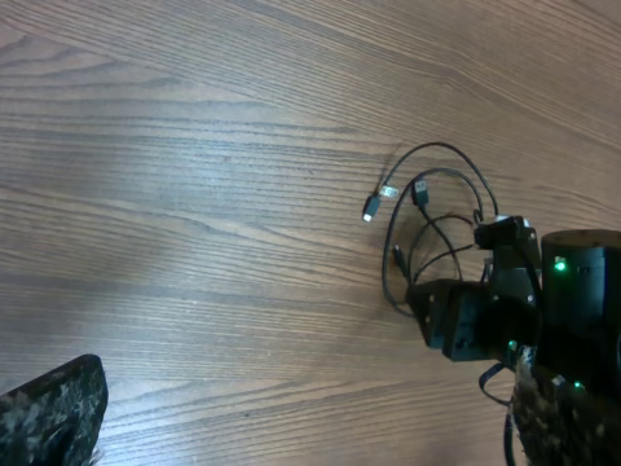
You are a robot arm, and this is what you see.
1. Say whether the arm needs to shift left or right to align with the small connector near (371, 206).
right
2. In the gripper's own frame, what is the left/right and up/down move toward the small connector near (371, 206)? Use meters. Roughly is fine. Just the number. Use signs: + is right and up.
(0.06, -0.11)
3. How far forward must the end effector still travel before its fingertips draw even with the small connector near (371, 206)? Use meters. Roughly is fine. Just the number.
0.37
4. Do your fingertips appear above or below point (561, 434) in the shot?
above
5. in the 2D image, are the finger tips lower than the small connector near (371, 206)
yes
